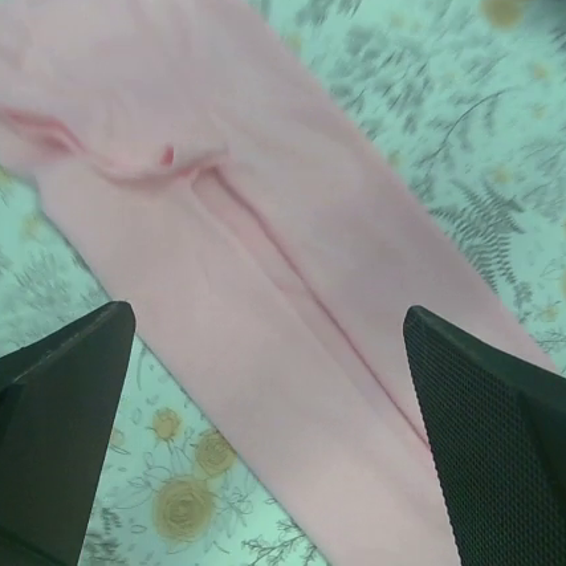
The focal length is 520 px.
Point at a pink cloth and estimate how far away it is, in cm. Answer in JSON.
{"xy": [216, 191], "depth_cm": 38.3}
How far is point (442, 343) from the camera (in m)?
0.116
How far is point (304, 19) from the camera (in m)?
0.426
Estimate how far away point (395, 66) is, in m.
0.436
